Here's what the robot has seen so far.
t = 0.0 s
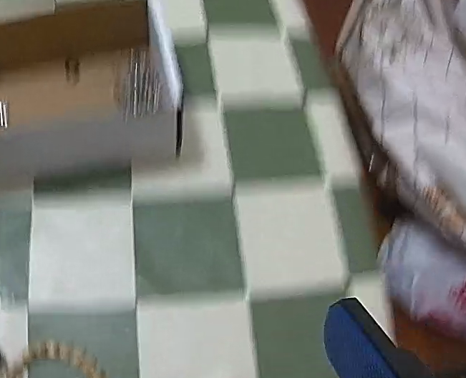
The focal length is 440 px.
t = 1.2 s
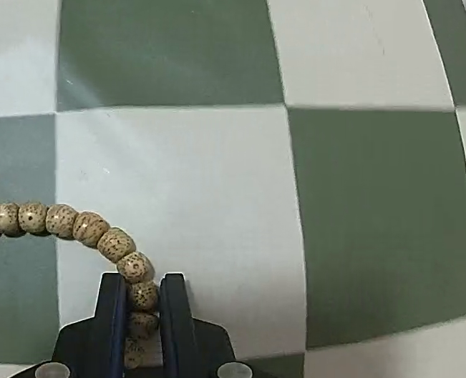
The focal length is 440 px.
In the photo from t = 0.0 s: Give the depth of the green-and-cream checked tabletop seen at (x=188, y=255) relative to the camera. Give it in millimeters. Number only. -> 309
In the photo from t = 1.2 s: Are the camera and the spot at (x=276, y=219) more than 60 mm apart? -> yes
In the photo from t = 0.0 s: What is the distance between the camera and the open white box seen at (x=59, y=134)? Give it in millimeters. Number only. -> 279
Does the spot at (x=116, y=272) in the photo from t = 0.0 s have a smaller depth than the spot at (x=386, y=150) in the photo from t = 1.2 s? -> no
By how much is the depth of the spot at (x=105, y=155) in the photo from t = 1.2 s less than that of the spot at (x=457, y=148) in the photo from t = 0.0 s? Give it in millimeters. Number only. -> 520
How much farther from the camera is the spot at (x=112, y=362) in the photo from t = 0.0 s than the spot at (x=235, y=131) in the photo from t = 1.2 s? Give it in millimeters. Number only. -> 126
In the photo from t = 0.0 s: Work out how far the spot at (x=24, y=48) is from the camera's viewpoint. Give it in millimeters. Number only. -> 344
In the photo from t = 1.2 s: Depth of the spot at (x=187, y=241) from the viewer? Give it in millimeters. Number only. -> 134
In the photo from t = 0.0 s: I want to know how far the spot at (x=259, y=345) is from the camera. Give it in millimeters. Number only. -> 288
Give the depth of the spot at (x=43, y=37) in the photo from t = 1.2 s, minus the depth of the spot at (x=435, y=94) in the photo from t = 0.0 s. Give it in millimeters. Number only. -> -574
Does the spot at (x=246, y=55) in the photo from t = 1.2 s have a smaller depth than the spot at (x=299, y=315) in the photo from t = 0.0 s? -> yes
